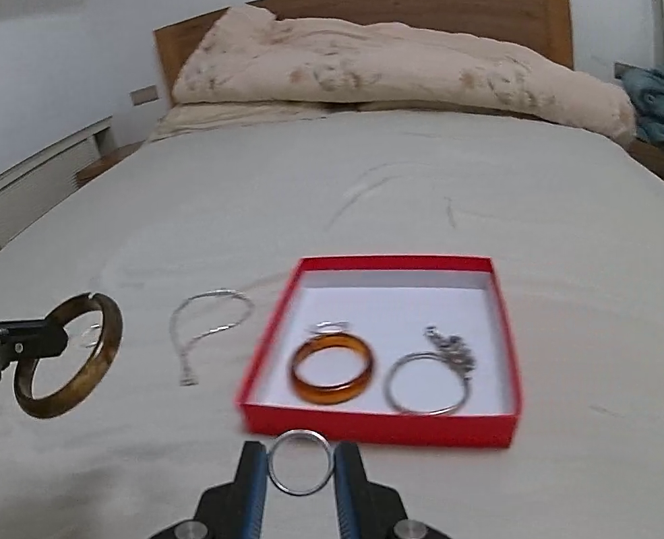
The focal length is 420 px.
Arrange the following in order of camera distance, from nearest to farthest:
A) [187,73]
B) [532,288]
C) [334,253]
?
[532,288] < [334,253] < [187,73]

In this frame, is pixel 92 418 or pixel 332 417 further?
pixel 92 418

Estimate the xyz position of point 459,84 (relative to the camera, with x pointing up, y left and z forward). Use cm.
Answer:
(59.5, -40.1, 117.5)

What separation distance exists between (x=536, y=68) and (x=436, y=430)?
1.317 metres

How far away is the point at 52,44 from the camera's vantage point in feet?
4.884

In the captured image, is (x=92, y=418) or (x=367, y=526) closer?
(x=367, y=526)

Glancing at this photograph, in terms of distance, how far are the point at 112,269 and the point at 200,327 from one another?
0.857ft

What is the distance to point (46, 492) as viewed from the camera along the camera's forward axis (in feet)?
0.829

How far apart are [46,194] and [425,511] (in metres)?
2.035

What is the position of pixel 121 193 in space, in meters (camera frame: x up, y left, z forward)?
(0.221, 0.545, 0.982)

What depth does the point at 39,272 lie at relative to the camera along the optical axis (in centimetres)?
64.6

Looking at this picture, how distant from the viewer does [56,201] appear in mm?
1664

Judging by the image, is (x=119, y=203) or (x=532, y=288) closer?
(x=532, y=288)

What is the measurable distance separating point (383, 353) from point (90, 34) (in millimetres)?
2343

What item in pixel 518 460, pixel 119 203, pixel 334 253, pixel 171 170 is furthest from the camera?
pixel 171 170

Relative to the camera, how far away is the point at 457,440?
259mm

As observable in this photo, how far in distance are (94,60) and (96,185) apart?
1.211 m

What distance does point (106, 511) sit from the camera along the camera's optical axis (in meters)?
0.239

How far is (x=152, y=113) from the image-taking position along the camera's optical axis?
196.1 cm

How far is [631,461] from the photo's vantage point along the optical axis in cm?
22.6

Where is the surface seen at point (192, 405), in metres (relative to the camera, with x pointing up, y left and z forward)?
(-0.115, 0.120, 0.329)

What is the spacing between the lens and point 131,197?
91.5cm

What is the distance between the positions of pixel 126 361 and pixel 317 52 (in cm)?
135.1
